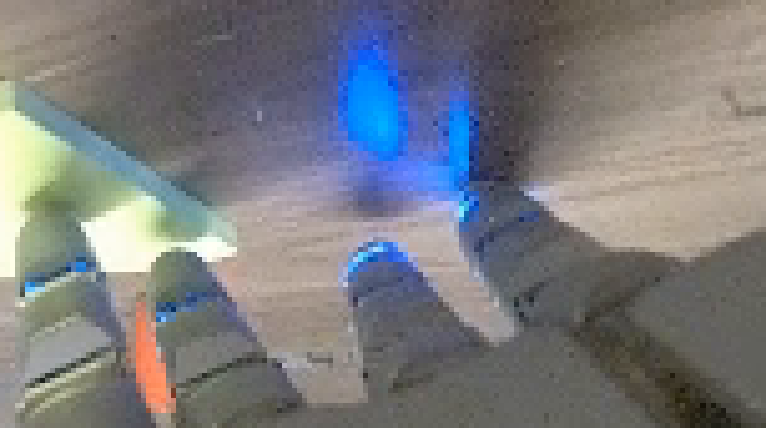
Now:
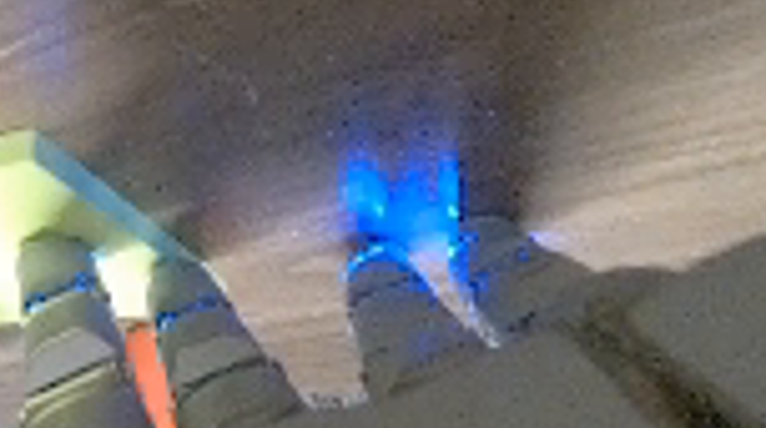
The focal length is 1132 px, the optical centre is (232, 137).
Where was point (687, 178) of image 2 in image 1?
[643, 189]
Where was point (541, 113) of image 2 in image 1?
[513, 135]
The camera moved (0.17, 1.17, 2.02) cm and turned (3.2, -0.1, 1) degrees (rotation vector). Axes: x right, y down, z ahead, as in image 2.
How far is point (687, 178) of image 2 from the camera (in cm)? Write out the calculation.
Same point in image 1: (643, 189)
Lens distortion: small
Corrected for the turn = (643, 189) rotated by (-3.2, 0.1, -1) degrees = (648, 245)
Shift in y = 245 - 178 = 67 px
Pixels from centre = 245 - 137 = 108 px
Depth = (focal length × move down - pixels from centre × move ahead) / shift = (1132 × 1.17 - 108 × 2.02) / 67 = (1324.44 - 218.16) / 67 = 1106.28 / 67 = 16.5 cm
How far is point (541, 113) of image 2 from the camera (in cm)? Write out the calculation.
Same point in image 1: (513, 135)
Lens distortion: small
Corrected for the turn = (513, 135) rotated by (-3.2, 0.1, -1) degrees = (516, 193)
Shift in y = 193 - 113 = 80 px
Pixels from centre = 193 - 137 = 56 px
Depth = (focal length × move down - pixels from centre × move ahead) / shift = (1132 × 1.17 - 56 × 2.02) / 80 = (1324.44 - 113.12) / 80 = 1211.32 / 80 = 15.1 cm
